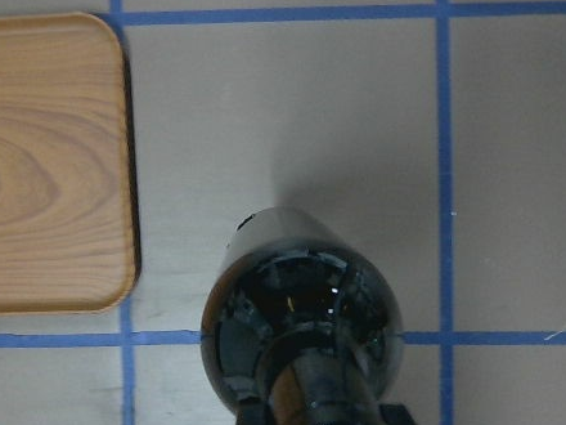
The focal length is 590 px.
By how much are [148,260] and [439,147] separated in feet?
0.768

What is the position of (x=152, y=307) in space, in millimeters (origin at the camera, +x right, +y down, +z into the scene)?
(-100, 72, 453)

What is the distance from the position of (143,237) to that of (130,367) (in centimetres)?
10.1

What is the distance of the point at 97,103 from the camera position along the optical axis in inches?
17.63

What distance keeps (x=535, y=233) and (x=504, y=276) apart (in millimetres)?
38

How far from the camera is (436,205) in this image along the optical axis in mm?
442

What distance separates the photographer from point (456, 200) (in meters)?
0.441

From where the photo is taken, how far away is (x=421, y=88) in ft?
1.446

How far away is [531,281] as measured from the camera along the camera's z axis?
1.445 ft

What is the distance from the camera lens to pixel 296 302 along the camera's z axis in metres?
0.197

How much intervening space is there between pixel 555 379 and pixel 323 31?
310 millimetres

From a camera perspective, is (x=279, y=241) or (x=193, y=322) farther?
(x=193, y=322)

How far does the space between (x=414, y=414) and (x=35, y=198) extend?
330 millimetres

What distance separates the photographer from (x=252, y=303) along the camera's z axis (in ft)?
0.658

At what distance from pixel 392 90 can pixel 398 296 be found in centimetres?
15.3

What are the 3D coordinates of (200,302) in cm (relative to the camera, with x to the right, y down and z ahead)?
(-6.3, 6.8, 45.2)

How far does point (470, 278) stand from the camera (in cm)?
44.2

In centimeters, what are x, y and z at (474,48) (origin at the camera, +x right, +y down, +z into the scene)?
(14.0, -12.0, 43.8)

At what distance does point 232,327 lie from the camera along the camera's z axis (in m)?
0.201

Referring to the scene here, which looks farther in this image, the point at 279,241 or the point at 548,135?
the point at 548,135
